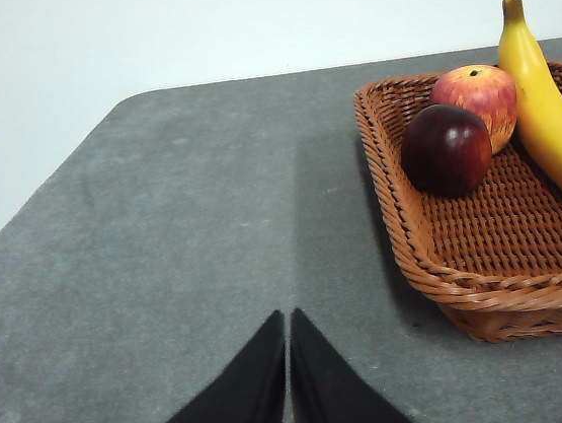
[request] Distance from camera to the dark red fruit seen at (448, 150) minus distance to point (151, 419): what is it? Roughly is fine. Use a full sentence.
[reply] The range offset of the dark red fruit seen at (448, 150) beyond point (151, 419) is 77 millimeters.
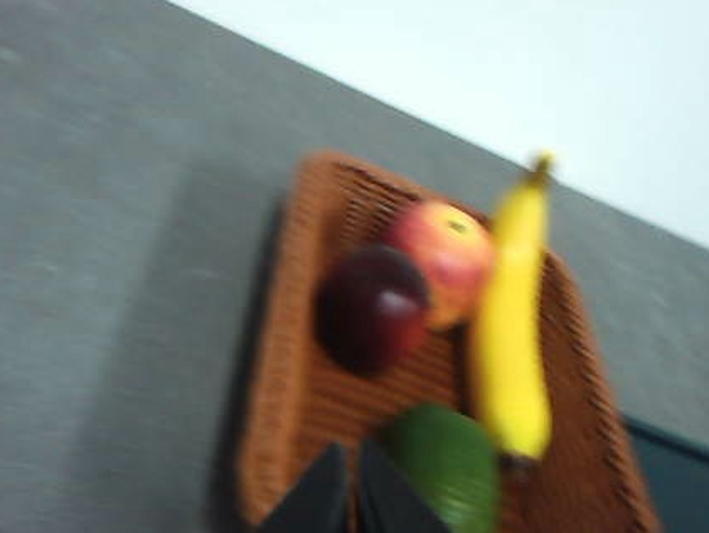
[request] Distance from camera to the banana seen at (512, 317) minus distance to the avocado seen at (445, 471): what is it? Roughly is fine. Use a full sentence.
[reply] The range offset of the banana seen at (512, 317) beyond the avocado seen at (445, 471) is 133 millimeters.
